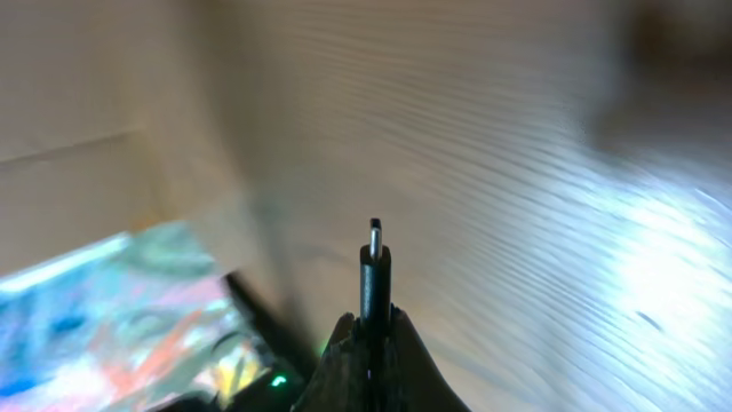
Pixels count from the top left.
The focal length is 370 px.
> The point at <411, 216> to the point at <580, 229>, how far in inches?
3 in.
> I'd like the distance from the camera to the point at <418, 50>. In inches, please.
6 in.
> Distance of the point at <57, 210> from the lens in inches?
28 in.
> camera to the point at <580, 229> distance pls
In inches, please.
5 in.
> From the camera, how far is the point at <411, 216> in inches?
7 in.
> Between the point at <295, 70> and the point at <47, 29>, which is nearer the lens?
The point at <295, 70>.
